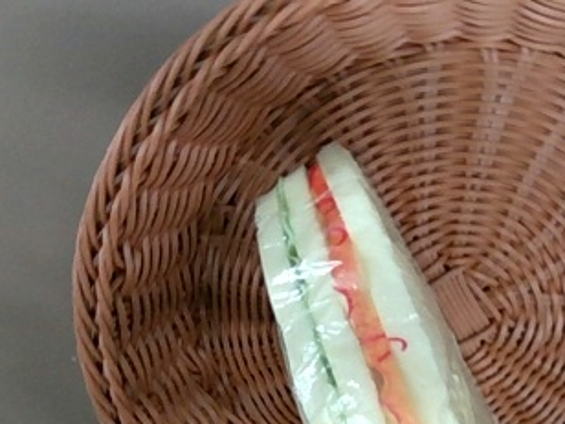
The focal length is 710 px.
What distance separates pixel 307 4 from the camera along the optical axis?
0.231m

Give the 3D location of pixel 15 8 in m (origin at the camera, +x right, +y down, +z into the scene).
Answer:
(-0.108, -0.082, 0.295)

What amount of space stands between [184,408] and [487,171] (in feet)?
0.544

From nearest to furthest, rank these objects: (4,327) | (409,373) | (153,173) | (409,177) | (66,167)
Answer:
(409,373), (153,173), (409,177), (66,167), (4,327)

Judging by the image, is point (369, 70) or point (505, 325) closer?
point (369, 70)

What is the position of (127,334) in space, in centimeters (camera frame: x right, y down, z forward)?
(-6.3, 5.0, 28.8)

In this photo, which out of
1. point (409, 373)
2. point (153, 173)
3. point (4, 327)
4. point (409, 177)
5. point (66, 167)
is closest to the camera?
point (409, 373)

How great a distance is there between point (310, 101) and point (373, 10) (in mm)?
52

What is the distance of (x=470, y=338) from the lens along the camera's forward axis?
0.308m

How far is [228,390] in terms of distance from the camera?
0.330 meters

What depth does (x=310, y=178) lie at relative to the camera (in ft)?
0.913

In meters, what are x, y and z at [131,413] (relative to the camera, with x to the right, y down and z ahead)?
(-0.062, 0.083, 0.287)

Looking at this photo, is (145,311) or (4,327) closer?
(145,311)

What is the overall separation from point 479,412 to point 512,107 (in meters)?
0.119

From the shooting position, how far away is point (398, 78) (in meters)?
0.279

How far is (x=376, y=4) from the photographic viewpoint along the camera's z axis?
0.787 feet

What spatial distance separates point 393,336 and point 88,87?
165 mm

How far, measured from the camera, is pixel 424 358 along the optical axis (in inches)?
8.97

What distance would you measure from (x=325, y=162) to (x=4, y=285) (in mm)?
169

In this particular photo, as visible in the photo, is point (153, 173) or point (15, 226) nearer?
point (153, 173)

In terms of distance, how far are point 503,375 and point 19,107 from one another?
0.793ft

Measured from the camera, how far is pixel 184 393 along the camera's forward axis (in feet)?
1.032

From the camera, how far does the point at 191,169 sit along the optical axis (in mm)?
276
